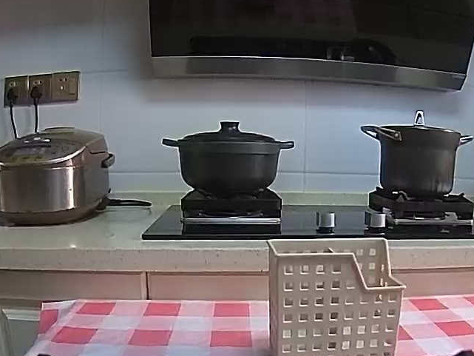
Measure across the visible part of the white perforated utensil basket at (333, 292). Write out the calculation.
True size ≈ 14.8 cm
Opposite edges: (269, 310), (400, 307)
Apparent size = √((400 - 269)² + (310 - 307)²) = 131 px
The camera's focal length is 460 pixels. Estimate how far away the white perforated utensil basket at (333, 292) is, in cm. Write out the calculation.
Distance = focal length · true size / apparent size = 460 · 14.8 / 131 = 52.0 cm
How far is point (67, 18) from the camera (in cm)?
121.4
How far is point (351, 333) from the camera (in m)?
0.496
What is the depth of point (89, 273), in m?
0.754
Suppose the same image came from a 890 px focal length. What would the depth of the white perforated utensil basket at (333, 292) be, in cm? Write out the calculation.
Distance = focal length · true size / apparent size = 890 · 14.8 / 131 = 100.5 cm
